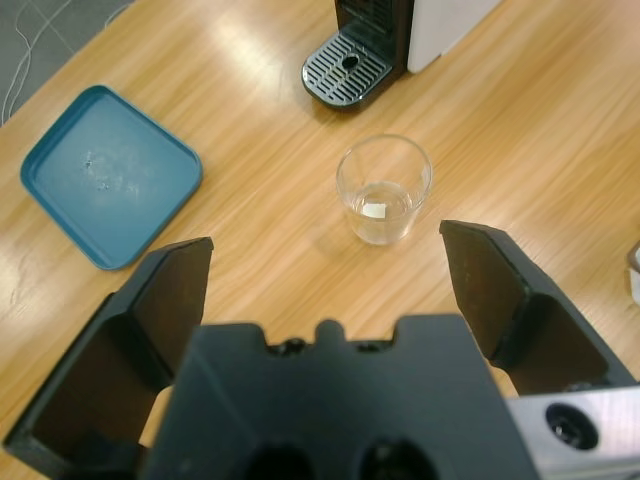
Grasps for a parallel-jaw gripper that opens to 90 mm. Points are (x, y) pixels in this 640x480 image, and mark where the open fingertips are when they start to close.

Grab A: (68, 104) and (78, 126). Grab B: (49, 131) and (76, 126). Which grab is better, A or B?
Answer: A

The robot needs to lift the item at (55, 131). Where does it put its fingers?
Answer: [[144, 130], [158, 113]]

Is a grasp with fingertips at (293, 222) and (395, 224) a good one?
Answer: No

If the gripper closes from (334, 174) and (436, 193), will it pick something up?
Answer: Yes

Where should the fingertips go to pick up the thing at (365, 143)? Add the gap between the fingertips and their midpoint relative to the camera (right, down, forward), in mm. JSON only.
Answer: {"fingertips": [[337, 209], [427, 212]], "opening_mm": 90, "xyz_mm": [56, -50, 303]}

